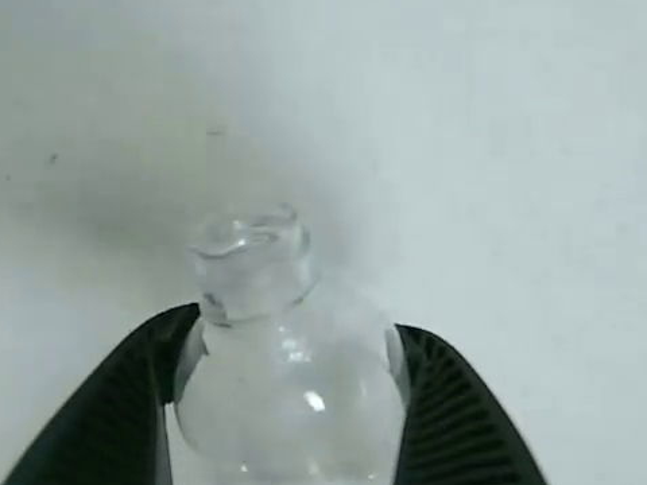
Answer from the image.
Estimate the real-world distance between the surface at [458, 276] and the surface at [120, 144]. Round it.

Somewhere around 8 cm.

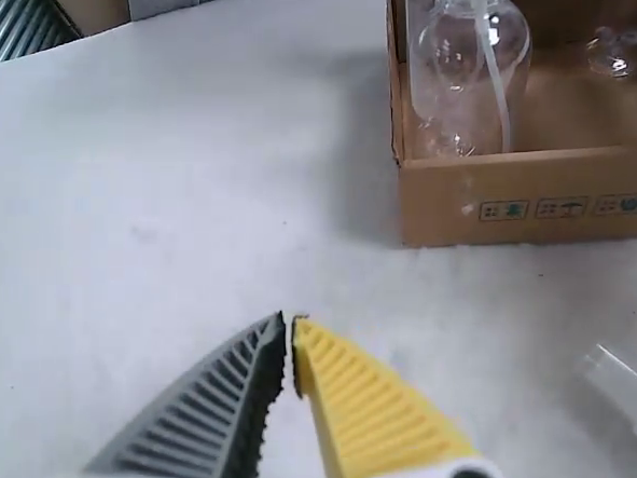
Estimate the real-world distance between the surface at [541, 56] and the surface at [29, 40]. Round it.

Somewhere around 146 cm.

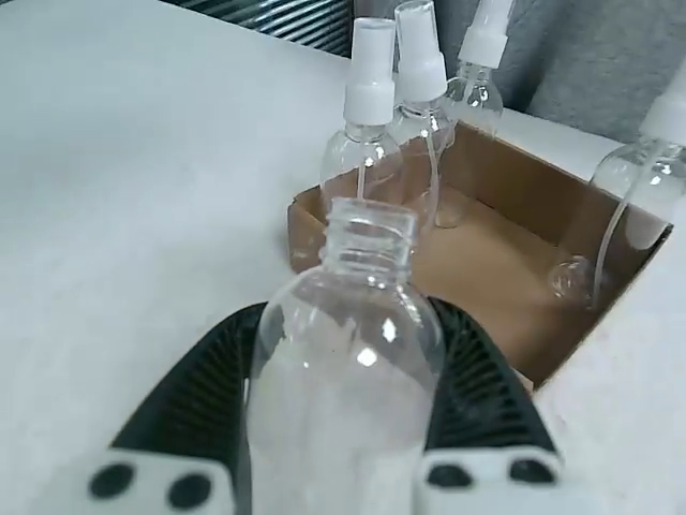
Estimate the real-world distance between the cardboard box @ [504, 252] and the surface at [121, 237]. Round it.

Somewhere around 27 cm.

